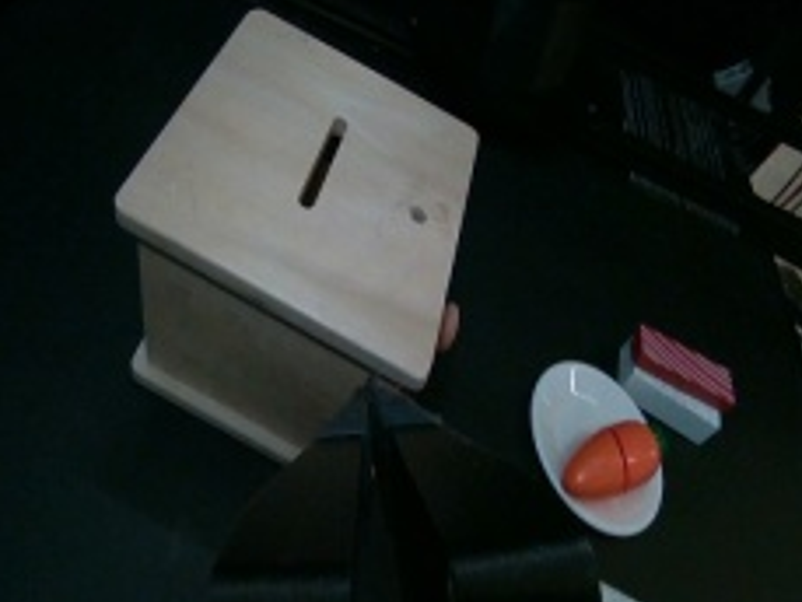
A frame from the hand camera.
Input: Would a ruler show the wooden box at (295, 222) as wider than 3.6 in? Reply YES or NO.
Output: YES
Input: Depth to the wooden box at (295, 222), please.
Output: 0.255 m
